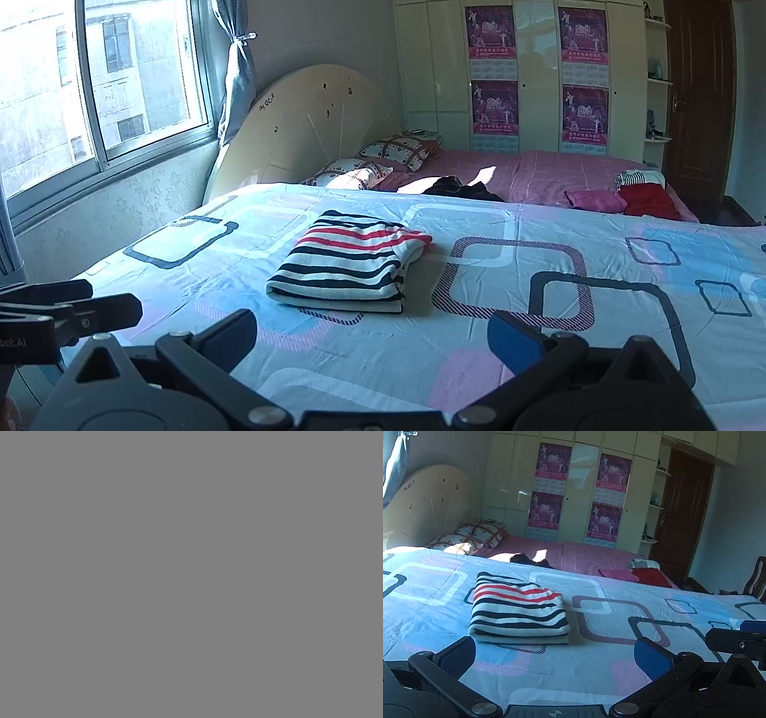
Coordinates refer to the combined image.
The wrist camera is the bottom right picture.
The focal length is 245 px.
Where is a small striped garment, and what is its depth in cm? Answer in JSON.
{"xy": [518, 609], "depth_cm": 57.4}
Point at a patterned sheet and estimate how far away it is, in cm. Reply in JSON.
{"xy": [393, 615], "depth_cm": 50.9}
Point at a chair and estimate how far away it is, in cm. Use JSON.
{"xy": [760, 580], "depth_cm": 213.9}
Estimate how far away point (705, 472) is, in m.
3.139
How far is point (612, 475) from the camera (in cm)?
283.5
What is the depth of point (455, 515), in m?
2.112
